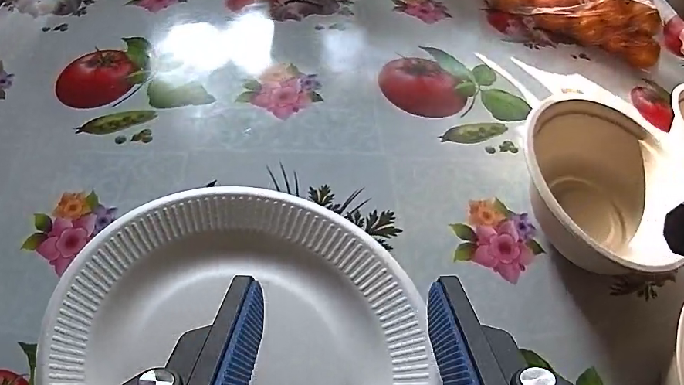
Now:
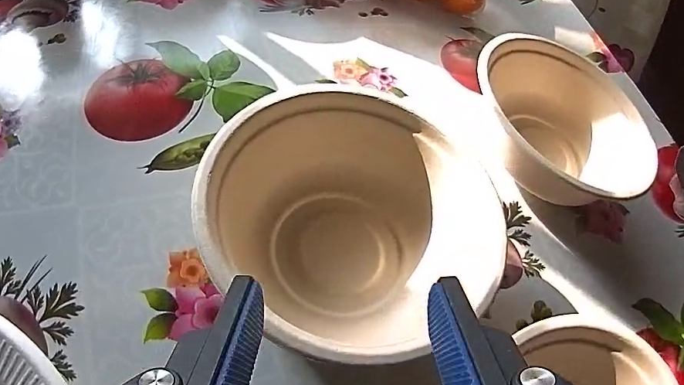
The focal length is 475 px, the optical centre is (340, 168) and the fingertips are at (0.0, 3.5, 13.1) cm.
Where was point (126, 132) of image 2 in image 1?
[419, 109]
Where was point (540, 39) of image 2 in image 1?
out of view
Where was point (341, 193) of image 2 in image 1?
[582, 178]
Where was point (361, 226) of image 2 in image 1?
[597, 203]
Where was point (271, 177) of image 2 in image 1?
[544, 157]
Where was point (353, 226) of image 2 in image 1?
[591, 202]
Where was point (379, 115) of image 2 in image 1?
[618, 124]
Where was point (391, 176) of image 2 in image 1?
[618, 170]
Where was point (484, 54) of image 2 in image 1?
[675, 94]
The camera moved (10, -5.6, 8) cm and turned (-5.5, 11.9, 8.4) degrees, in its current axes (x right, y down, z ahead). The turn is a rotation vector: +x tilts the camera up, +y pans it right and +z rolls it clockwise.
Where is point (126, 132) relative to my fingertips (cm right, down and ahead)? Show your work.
Match in image 1: (419, 109)
Lens distortion: too large to triangulate
Estimated depth ≈ 25.2 cm
Right of the camera ≈ -12.3 cm
Down from the camera ≈ -2.1 cm
From the fingertips = (right, down, depth) − fingertips = (-12.3, -2.1, 25.2) − (0.0, 3.5, 13.1) = (-12.3, -5.6, 12.1) cm
Would closing now pinch that exact spot? no
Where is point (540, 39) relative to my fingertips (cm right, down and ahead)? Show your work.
Match in image 1: out of view, so can't triangulate
Estimated depth ≈ 29.5 cm
Right of the camera ≈ 13.6 cm
Down from the camera ≈ -8.8 cm
From the fingertips = (right, down, depth) − fingertips = (13.6, -8.8, 29.5) − (0.0, 3.5, 13.1) = (13.6, -12.3, 16.4) cm
Would closing now pinch that exact spot? no
